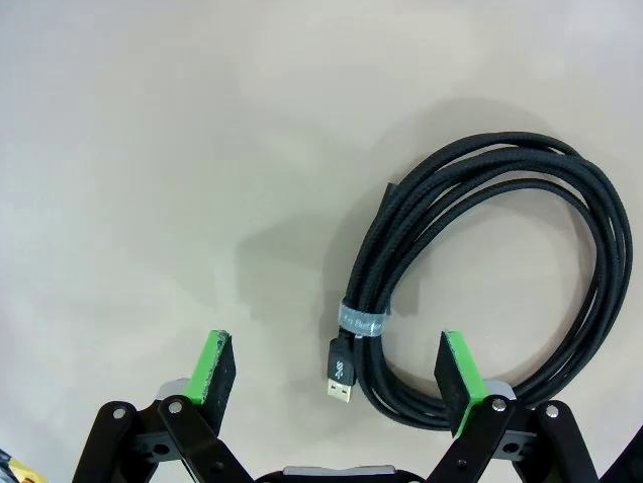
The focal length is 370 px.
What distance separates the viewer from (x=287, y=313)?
168mm

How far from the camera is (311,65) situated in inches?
5.41

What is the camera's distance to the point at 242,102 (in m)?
0.143

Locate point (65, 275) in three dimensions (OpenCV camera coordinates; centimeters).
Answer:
(-14.4, 1.9, 16.9)

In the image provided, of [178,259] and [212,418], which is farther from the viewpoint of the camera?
[178,259]

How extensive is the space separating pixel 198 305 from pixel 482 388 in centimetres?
13.1

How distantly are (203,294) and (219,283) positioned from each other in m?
0.011

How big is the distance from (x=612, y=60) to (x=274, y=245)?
19.5 centimetres

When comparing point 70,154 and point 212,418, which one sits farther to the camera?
point 70,154

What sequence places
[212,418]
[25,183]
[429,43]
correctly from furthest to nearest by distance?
[25,183] → [429,43] → [212,418]

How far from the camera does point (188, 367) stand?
0.590ft

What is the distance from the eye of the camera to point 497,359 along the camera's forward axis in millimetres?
171

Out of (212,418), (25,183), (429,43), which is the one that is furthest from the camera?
(25,183)

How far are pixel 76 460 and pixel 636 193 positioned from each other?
442 mm

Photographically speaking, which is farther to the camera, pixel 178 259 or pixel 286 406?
pixel 286 406

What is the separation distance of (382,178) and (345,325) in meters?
0.063

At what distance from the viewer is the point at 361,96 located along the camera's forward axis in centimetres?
14.0

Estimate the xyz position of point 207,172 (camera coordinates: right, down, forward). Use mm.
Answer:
(-49, -30, 151)

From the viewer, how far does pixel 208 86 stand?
0.463 feet

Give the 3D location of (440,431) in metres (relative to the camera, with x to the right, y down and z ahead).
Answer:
(0.070, 0.111, 0.186)

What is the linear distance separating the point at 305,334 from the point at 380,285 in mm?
49

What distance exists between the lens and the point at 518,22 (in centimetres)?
12.5

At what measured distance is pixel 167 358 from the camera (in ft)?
0.587
